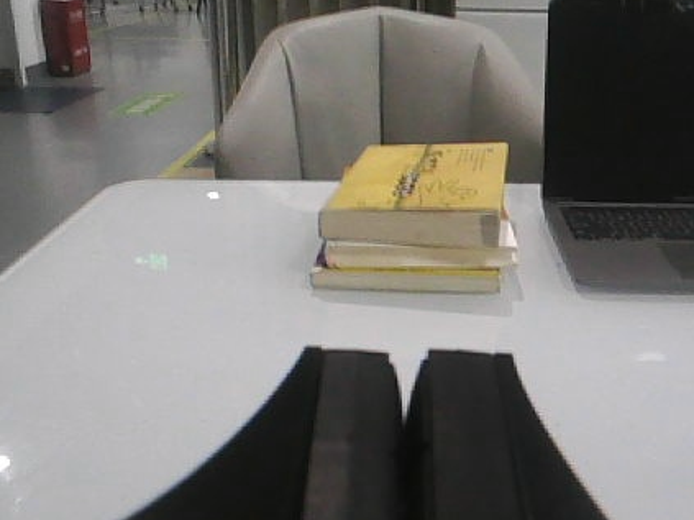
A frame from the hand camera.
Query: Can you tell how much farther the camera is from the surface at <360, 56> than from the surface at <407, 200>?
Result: 59.0 cm
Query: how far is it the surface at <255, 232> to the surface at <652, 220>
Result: 39.4 cm
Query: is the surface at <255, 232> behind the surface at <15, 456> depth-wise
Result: yep
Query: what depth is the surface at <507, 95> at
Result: 113.5 cm
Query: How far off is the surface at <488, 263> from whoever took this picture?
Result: 65.2 cm
